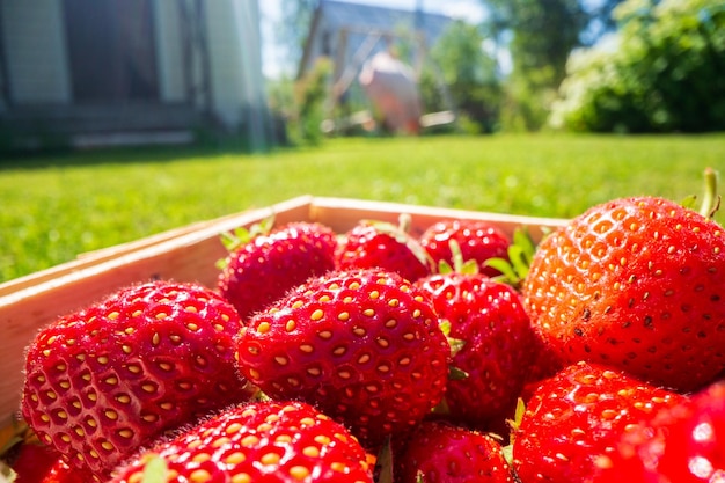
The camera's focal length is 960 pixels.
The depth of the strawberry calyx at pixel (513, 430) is nineteen centimetres.
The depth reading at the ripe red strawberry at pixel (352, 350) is eighteen centimetres.
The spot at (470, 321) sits twenty-one centimetres from the camera.
